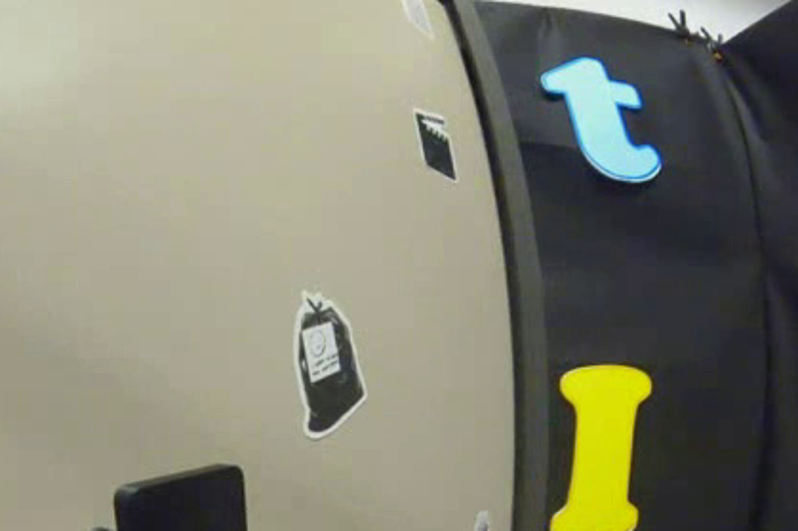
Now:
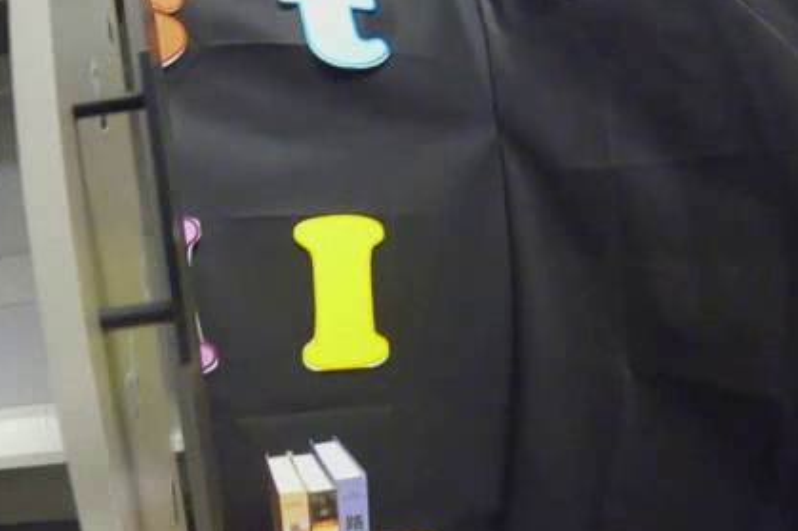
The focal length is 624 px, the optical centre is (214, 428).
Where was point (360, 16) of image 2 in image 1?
[627, 115]
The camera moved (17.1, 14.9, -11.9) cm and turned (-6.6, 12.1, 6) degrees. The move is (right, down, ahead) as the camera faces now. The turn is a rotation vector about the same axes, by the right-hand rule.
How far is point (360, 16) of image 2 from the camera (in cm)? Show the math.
In image 1: (627, 115)
Lens distortion: too large to triangulate
Depth ≈ 86.6 cm
